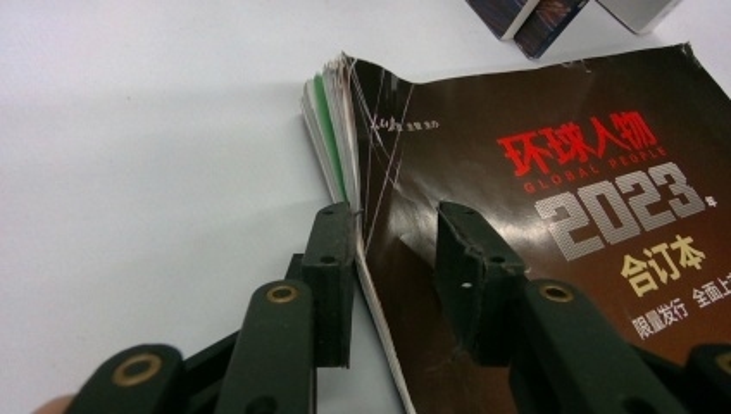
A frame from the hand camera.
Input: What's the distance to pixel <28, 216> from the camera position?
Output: ~10cm
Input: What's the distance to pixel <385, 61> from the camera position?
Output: ~16cm
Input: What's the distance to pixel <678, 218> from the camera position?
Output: ~14cm
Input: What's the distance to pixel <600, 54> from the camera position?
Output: ~19cm
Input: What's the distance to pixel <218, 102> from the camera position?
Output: ~13cm
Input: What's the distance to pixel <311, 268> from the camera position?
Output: ~7cm
